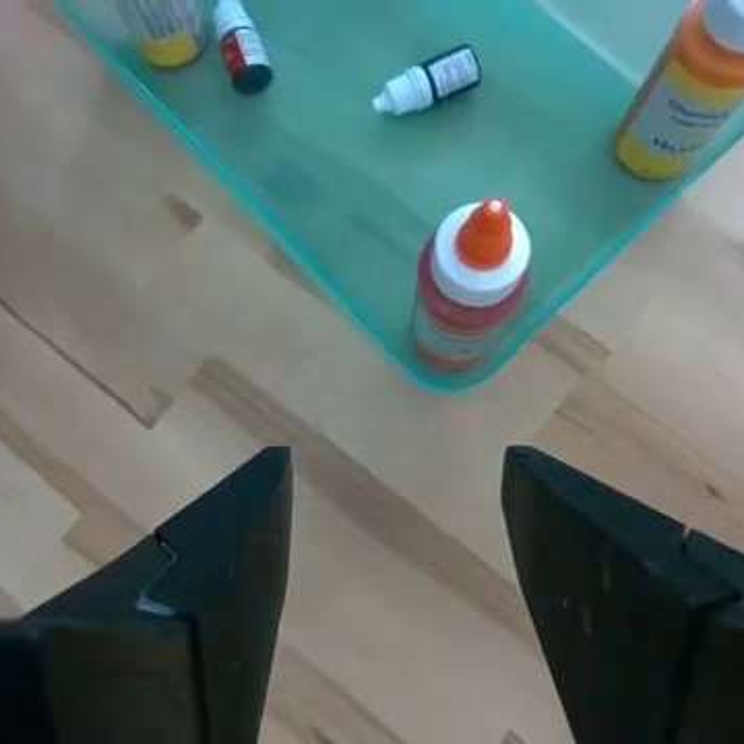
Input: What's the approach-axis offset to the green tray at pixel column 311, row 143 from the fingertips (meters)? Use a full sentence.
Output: The approach depth from the fingertips to the green tray at pixel column 311, row 143 is about 0.226 meters.
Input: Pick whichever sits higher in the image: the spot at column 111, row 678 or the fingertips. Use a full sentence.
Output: In the image, the fingertips appear higher than the spot at column 111, row 678.
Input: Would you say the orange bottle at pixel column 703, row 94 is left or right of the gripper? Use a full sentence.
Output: With respect to the fingers, the orange bottle at pixel column 703, row 94 is located on the right.
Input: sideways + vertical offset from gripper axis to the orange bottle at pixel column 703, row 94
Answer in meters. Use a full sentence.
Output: To center the orange bottle at pixel column 703, row 94 on the tool axis, the gripper moves 0.112 meters to the right and 0.064 meters up.
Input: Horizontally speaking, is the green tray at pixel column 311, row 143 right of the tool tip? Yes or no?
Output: No.
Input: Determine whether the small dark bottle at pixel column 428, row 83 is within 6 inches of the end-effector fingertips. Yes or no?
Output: No.
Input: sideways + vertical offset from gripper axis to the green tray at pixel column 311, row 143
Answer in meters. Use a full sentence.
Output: To center the green tray at pixel column 311, row 143 on the tool axis, the gripper moves 0.027 meters to the left and 0.045 meters up.
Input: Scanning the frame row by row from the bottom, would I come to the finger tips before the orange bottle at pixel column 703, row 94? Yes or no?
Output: Yes.
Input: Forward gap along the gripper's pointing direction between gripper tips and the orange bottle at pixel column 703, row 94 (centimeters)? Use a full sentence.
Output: The forward offset of the orange bottle at pixel column 703, row 94 from the gripper's fingertips along the approach axis is 15.1 centimeters.
